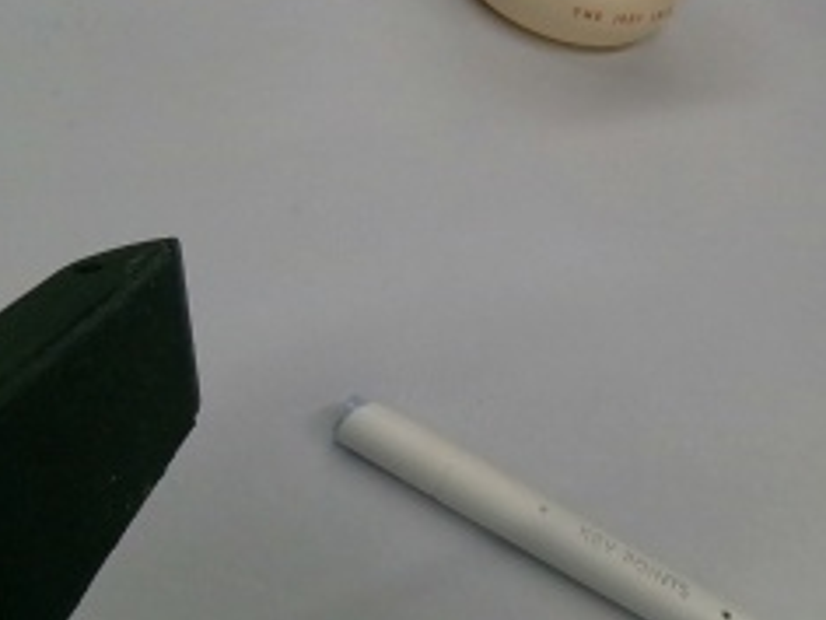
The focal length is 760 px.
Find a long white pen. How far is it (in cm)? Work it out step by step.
Position in the image: (421, 460)
Endpoints: (574, 580), (602, 531)
Apparent span = sqrt((602 - 574)**2 + (580 - 531)**2) = 56 px
Actual span ~ 1.2 cm
Depth = focal length * actual span / apparent span = 760 * 1.2 / 56 = 16.3 cm
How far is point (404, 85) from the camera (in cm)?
27.3
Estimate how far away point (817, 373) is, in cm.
24.1
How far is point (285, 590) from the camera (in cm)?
15.7
